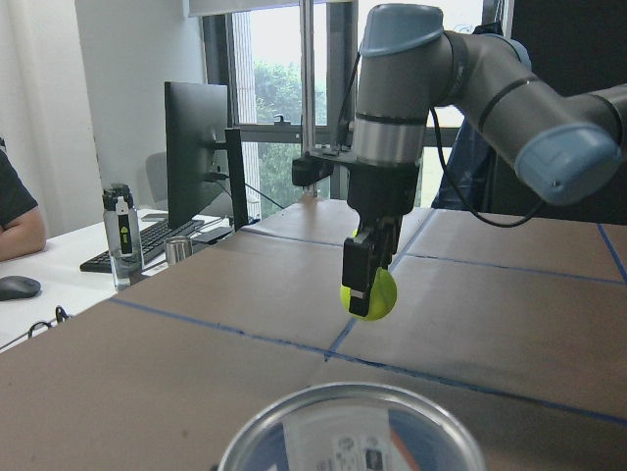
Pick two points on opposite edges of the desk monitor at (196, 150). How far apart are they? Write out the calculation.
True size ≈ 31.3 cm
Opposite edges: (195, 83), (197, 214)
Size in pixels = √((197 − 195)² + (214 − 83)²) = 131 px
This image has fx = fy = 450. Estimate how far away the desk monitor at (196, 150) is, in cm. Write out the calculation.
Depth = focal length × true size ÷ size in pixels = 450 × 31.3 ÷ 131 = 107.5 cm
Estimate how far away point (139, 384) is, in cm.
54.0
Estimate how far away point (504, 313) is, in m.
0.702
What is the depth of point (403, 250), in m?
0.979
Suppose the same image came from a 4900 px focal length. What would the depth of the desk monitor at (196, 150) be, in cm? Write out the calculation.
Depth = focal length × true size ÷ size in pixels = 4900 × 31.3 ÷ 131 = 1170.8 cm
